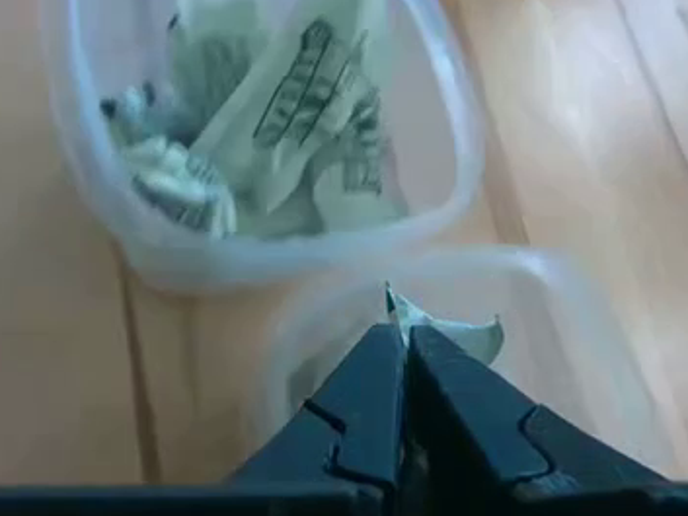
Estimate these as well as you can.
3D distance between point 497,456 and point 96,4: 17 cm.
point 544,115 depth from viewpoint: 24 cm.
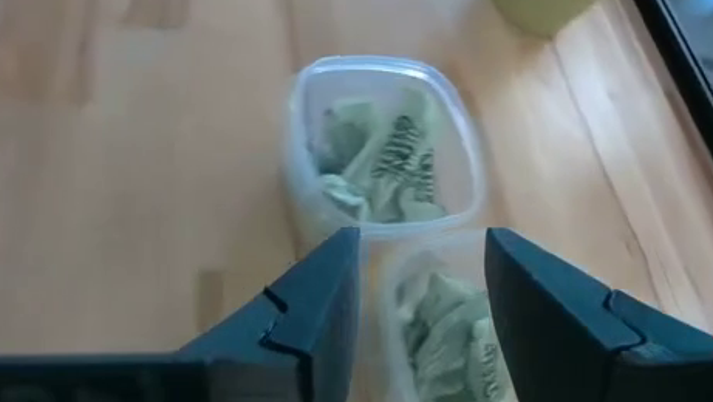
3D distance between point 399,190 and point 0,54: 19 cm.
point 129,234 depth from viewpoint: 22 cm.
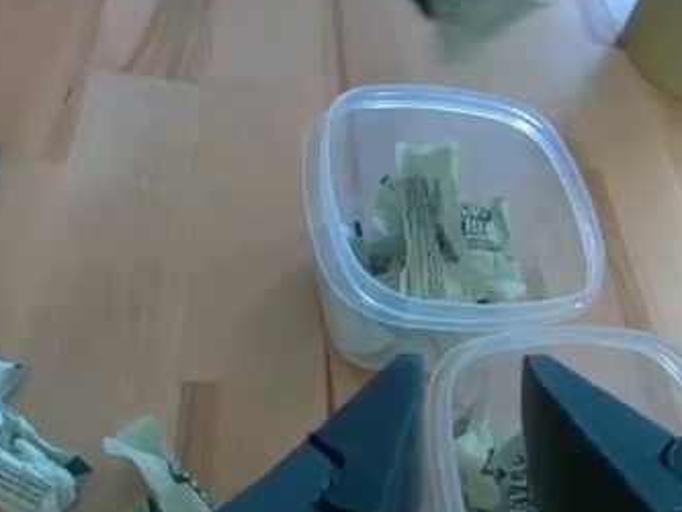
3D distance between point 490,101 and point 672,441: 17 cm.
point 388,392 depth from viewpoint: 9 cm.
